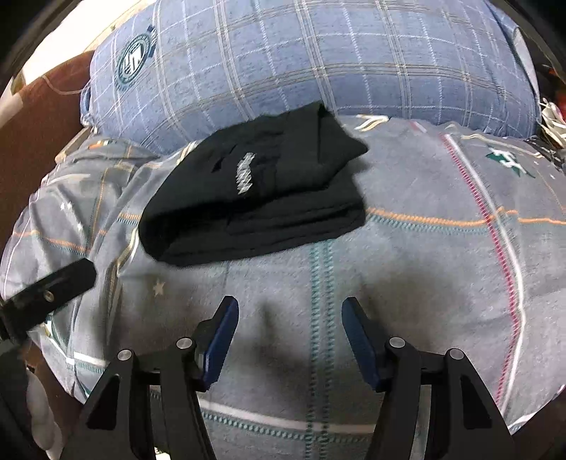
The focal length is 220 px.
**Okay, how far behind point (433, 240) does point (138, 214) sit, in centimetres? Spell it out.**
Eleven centimetres.

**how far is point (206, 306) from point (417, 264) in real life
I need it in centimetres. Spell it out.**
Seventeen centimetres.

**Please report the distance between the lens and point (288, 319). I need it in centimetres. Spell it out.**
Fifteen centimetres.

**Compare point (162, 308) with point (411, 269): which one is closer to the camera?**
Point (411, 269).

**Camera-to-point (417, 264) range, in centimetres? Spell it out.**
Fifteen centimetres.

